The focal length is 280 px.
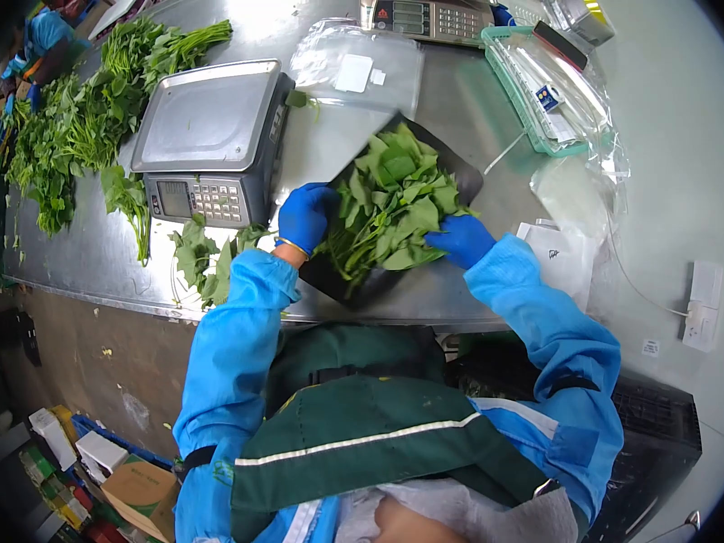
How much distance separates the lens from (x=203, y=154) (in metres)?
0.420

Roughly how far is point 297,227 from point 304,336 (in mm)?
176

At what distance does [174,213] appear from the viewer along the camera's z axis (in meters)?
0.503

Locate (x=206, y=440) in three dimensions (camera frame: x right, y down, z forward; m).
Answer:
(-0.159, 0.173, 0.211)

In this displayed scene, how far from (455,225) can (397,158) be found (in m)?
0.138

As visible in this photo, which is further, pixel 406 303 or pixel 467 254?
pixel 406 303

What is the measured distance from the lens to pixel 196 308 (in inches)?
21.43

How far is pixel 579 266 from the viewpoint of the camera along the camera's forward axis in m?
0.509

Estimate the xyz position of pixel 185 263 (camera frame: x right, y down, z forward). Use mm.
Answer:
(-386, -16, 518)

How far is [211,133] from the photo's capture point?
16.41 inches

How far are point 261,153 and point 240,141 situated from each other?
0.047m

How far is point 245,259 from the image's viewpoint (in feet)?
1.133

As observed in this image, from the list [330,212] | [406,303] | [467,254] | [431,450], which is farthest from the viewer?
[406,303]

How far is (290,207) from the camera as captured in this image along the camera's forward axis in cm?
38.8

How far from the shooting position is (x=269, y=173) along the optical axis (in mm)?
488

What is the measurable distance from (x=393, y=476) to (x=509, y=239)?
34.6cm

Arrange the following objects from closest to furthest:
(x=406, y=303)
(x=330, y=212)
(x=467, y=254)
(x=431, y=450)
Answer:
(x=431, y=450)
(x=467, y=254)
(x=330, y=212)
(x=406, y=303)

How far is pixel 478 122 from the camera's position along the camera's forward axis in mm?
576

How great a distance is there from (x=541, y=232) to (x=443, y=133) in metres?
0.311

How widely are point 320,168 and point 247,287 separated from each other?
0.934ft

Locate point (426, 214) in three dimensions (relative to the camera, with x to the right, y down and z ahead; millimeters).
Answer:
(97, -85, 402)

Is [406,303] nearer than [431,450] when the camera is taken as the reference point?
No
